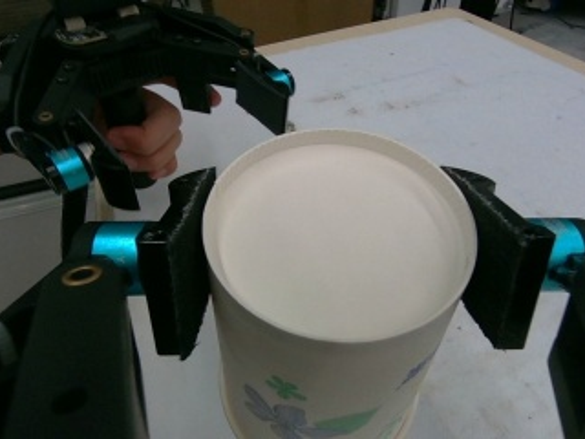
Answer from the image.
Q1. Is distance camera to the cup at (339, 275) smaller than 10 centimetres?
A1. Yes.

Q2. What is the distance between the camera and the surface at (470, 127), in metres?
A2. 0.375 metres.

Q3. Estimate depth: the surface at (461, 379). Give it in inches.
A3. 8.1 inches.

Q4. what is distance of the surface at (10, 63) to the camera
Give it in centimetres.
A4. 17.2 centimetres.

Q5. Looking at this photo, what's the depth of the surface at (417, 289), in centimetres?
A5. 7.4 centimetres.

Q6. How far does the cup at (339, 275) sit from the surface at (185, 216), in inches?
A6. 1.3 inches.

